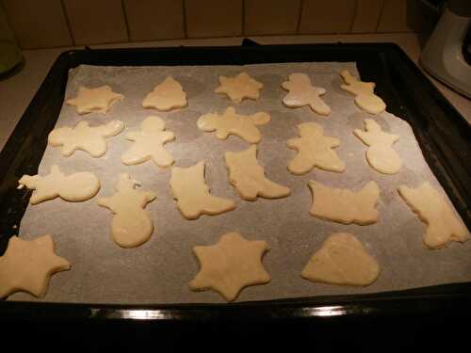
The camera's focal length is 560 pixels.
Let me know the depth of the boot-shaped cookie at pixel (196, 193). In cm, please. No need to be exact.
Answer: Maybe 51 cm.
